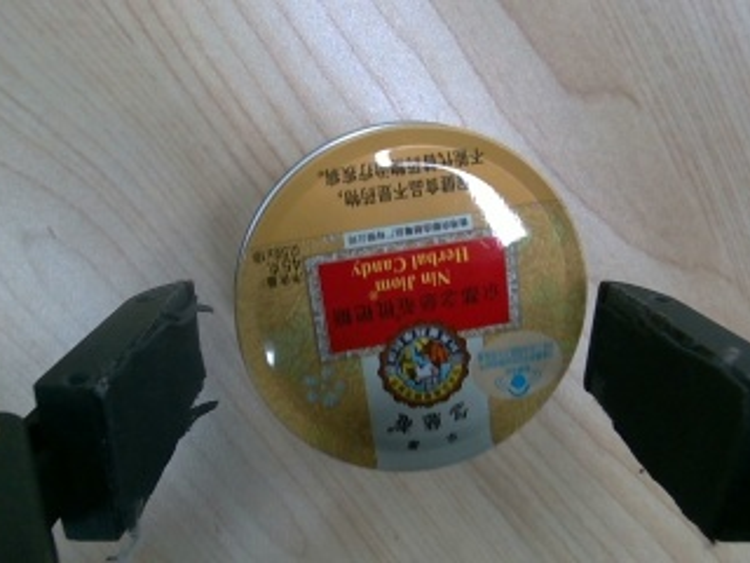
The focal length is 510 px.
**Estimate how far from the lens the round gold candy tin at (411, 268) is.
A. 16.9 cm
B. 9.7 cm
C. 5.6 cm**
B

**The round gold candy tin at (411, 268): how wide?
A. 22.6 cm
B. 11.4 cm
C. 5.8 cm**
C

